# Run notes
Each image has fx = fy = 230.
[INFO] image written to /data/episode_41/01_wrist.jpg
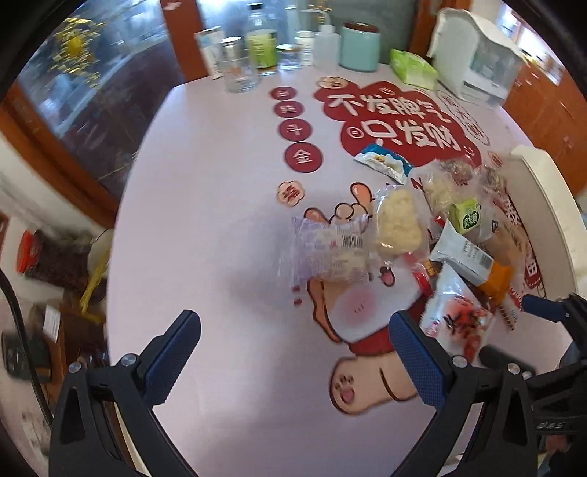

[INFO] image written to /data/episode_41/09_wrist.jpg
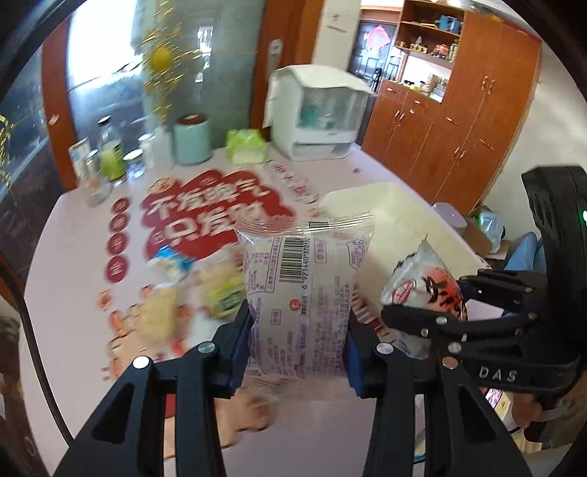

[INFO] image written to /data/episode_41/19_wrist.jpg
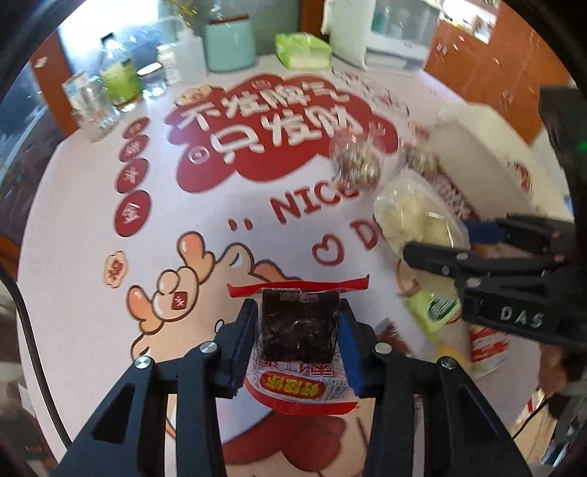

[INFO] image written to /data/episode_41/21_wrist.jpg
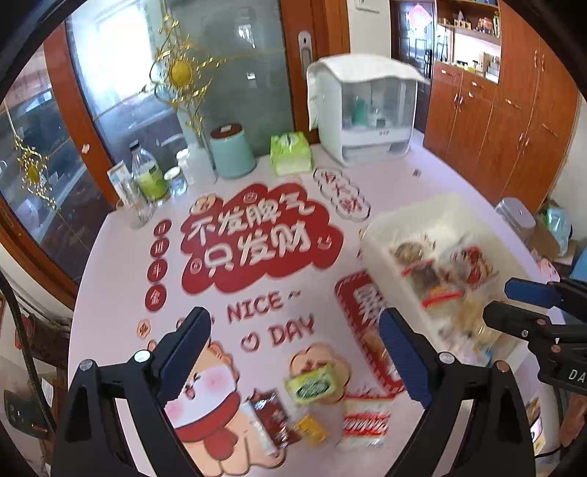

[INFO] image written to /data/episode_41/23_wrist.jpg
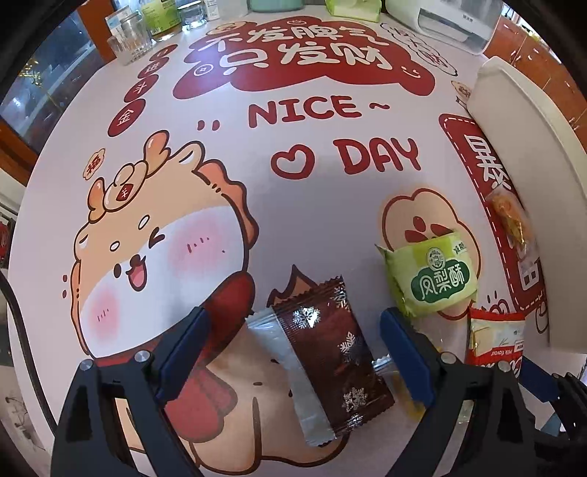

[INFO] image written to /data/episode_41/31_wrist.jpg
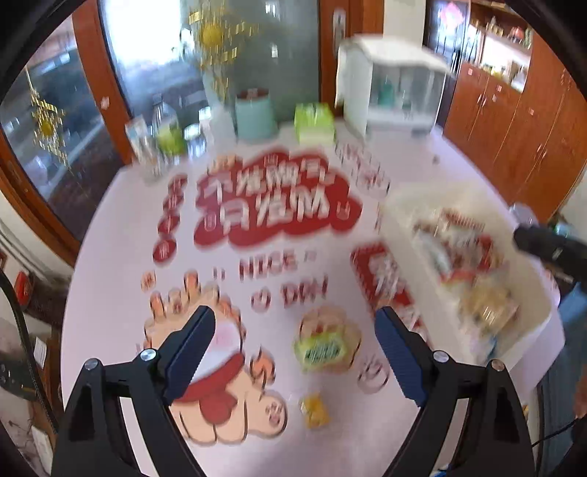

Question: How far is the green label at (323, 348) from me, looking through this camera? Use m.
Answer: 0.255m

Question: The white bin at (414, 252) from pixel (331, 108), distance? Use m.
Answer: 0.543m

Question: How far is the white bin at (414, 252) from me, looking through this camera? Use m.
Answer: 0.260m

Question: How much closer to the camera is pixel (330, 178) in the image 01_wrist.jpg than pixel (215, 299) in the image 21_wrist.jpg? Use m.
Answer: 0.075m

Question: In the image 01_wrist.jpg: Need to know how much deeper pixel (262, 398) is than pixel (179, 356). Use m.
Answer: 0.107m

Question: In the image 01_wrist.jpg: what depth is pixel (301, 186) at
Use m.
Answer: 0.278m

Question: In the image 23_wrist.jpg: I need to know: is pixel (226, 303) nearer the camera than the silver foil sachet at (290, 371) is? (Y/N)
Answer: N

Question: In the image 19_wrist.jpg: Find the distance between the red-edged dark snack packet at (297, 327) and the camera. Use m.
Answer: 0.104m

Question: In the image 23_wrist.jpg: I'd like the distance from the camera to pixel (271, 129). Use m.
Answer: 0.148m

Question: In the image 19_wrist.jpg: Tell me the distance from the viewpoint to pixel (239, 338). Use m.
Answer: 0.085m

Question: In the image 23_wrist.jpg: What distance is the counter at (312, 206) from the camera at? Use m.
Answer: 0.130m

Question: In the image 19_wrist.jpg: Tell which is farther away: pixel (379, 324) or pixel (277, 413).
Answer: pixel (379, 324)

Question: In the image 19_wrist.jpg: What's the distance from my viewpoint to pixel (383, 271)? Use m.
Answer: 0.187m

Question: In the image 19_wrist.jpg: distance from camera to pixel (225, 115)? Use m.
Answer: 0.275m

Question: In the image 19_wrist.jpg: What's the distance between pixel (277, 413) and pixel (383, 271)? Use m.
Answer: 0.147m

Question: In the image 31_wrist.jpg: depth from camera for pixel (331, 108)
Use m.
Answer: 0.585m

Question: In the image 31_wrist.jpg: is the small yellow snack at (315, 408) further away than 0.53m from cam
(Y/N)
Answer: N

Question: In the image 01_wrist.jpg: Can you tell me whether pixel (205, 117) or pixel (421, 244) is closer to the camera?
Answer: pixel (421, 244)

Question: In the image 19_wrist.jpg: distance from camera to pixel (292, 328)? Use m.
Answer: 0.104m

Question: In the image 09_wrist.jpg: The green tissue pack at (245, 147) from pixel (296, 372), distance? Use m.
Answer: 0.583m

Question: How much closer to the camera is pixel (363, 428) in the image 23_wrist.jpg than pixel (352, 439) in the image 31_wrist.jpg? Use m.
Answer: 0.104m

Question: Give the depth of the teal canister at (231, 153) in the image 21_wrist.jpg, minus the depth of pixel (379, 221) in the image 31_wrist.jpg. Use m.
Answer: 0.136m

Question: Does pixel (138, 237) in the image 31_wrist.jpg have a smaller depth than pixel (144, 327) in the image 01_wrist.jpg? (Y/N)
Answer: N

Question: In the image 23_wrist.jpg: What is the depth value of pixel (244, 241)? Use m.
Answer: 0.125m

